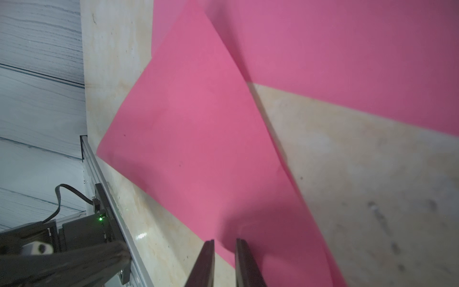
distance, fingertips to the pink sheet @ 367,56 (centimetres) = 10
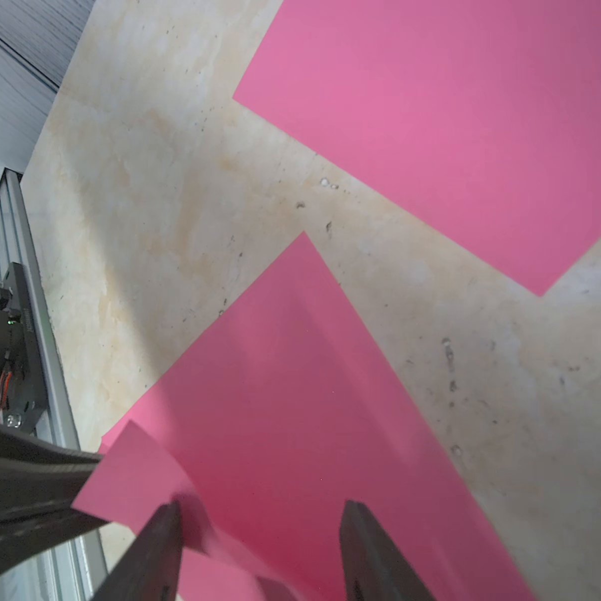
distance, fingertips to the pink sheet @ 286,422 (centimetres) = 5
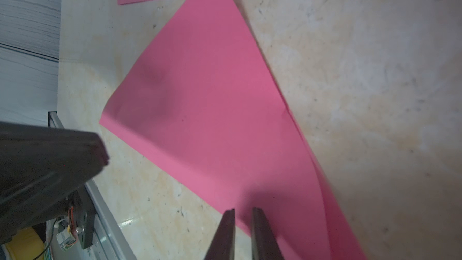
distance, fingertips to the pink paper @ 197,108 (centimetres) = 6
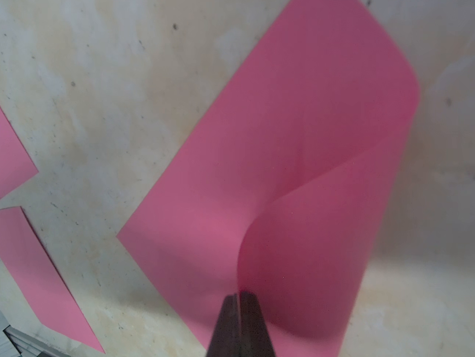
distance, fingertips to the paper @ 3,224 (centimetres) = 35
